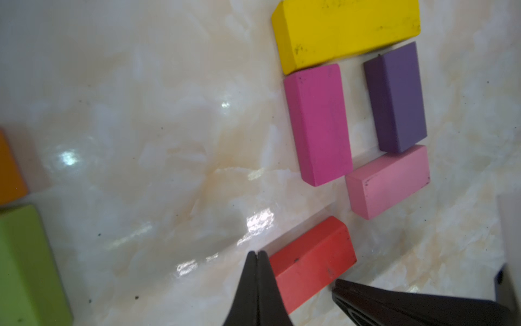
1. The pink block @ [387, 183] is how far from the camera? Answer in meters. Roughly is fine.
0.12 meters
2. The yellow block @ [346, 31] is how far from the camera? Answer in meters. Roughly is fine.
0.10 meters
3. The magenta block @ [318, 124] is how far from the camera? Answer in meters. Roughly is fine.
0.10 meters
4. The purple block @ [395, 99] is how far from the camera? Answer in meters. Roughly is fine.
0.11 meters
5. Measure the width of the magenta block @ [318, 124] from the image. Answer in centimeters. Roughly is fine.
3 centimeters
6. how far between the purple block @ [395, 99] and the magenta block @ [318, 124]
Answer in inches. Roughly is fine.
2 inches
